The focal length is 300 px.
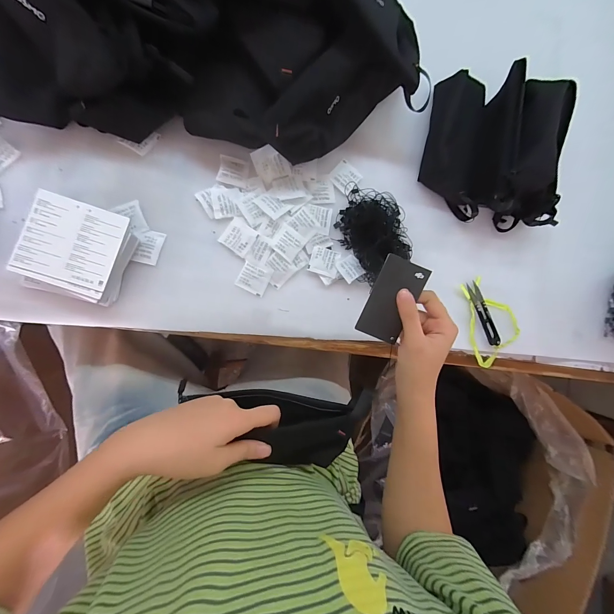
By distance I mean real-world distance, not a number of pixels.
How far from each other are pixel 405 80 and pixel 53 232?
0.459m

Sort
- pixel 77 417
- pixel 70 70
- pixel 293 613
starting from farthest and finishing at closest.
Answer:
pixel 77 417
pixel 70 70
pixel 293 613

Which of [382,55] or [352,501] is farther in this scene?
[352,501]

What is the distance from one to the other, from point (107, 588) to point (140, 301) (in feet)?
0.892

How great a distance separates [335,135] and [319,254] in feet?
0.512

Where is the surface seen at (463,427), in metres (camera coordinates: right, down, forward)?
(0.491, 0.379, 0.953)

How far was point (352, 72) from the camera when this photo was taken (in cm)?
36.8

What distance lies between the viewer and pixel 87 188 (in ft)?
1.265

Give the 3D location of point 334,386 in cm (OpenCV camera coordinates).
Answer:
(4.6, 13.2, 50.3)

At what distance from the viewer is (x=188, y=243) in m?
0.393

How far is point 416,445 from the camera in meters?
0.340

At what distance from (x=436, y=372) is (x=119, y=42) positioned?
0.472 meters

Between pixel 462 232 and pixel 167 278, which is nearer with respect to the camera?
pixel 167 278

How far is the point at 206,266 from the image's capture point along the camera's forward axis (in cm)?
39.5

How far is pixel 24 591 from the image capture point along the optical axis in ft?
0.802

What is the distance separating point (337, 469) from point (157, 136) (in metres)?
0.495

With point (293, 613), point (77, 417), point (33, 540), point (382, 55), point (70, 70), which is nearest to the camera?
point (293, 613)

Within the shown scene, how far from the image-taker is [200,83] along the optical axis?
1.139ft

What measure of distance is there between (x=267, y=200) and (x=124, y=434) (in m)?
0.314

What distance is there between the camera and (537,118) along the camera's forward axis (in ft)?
1.337

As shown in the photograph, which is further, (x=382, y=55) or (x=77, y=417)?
(x=77, y=417)

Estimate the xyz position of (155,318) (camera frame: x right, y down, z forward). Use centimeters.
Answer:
(-19.0, 1.4, 38.2)

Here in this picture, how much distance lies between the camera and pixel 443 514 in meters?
0.339
